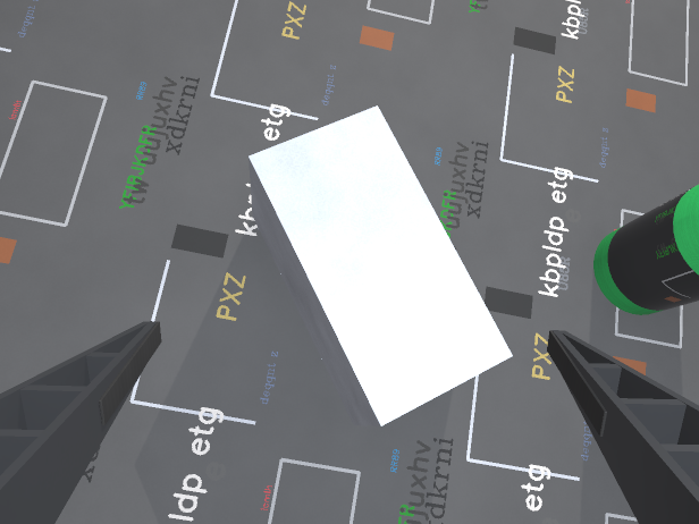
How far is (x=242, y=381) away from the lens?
30.3cm

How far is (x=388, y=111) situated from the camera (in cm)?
35.2

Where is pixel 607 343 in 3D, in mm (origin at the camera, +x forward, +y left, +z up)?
(333, -142, -45)

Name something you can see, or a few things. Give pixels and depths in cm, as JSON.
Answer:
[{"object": "block", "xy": [371, 268], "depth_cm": 24.6}]

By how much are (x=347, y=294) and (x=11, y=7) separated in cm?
25.9

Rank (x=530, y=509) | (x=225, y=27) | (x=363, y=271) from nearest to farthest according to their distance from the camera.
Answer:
1. (x=363, y=271)
2. (x=530, y=509)
3. (x=225, y=27)

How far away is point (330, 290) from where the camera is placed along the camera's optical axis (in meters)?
0.242

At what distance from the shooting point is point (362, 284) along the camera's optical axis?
9.62 inches

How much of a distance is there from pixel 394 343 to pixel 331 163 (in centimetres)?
7.9

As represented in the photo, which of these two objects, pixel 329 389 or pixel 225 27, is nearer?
pixel 329 389

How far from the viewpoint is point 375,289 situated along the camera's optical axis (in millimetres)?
244

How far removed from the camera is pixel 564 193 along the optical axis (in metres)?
0.353

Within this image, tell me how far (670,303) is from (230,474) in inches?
9.26

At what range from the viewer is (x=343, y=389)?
0.284 meters

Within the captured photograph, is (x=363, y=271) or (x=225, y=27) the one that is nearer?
(x=363, y=271)

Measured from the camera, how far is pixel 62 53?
334 mm

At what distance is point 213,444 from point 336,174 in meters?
0.144

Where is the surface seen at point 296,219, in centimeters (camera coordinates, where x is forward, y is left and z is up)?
(24.8, 2.1, 1.7)
